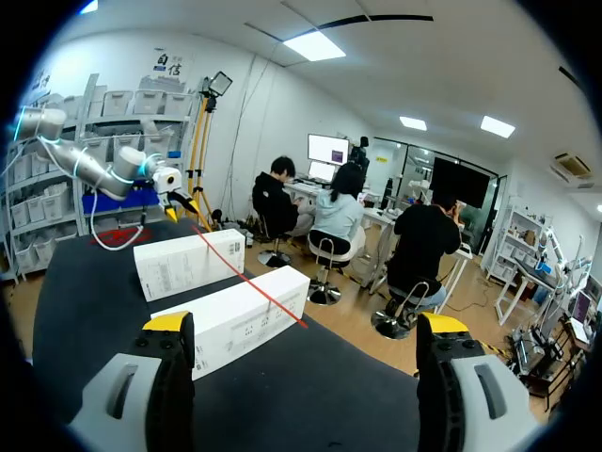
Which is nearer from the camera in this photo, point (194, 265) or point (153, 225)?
point (194, 265)

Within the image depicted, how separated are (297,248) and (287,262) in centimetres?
49.6

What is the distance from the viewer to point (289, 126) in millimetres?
3004

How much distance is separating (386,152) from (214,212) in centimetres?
505.2

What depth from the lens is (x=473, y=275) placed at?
2637 millimetres

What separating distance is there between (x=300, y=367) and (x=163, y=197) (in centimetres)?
55.8

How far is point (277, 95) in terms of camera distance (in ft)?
8.40

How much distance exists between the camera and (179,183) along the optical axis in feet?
1.62

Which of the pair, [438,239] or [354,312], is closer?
[438,239]

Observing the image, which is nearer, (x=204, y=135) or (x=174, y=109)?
(x=174, y=109)

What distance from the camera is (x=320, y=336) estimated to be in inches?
14.15

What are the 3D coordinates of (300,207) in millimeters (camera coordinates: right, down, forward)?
(-56, -234, 2061)

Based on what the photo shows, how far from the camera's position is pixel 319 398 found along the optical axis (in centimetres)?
22.7

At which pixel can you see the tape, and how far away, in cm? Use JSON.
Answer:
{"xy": [268, 297], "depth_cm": 28.3}

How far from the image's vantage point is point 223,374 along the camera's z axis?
0.23 m

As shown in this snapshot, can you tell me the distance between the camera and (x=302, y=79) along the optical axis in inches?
108.31

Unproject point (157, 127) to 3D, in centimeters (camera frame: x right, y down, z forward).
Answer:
(-148.1, -102.3, 136.7)

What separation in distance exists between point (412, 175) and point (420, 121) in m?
1.89
